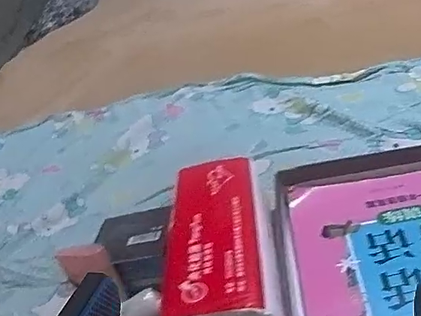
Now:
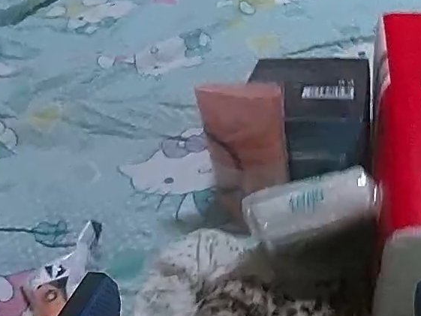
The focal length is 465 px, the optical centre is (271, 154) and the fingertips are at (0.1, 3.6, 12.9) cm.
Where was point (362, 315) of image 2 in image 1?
out of view
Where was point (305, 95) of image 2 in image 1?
[129, 243]
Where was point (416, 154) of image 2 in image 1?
[177, 275]
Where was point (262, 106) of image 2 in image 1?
[94, 259]
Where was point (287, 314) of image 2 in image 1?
out of view
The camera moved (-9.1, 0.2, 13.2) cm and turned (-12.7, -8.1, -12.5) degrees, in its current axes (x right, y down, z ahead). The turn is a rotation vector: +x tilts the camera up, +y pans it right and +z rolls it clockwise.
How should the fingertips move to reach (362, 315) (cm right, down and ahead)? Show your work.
Match in image 1: out of view, so can't triangulate
Depth: about 21.3 cm
Right of the camera: about 4.4 cm
Down from the camera: about 7.8 cm
From the fingertips = (right, down, depth) - fingertips = (4.4, 7.8, 21.3) - (0.1, 3.6, 12.9) = (4.3, 4.2, 8.4) cm
Would closing now pinch that exact spot? no
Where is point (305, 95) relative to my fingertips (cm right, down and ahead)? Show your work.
Match in image 1: (129, 243)
Lens distortion: too large to triangulate
Depth: about 27.1 cm
Right of the camera = (x - centre x) * depth / focal length = (305 - 271) * 27.1 / 465 = 2.0 cm
Down from the camera = (y - centre y) * depth / focal length = (95 - 154) * 27.1 / 465 = -3.4 cm
From the fingertips = (right, down, depth) - fingertips = (2.0, -3.4, 27.1) - (0.1, 3.6, 12.9) = (1.9, -7.0, 14.2) cm
Would closing now pinch that exact spot? no
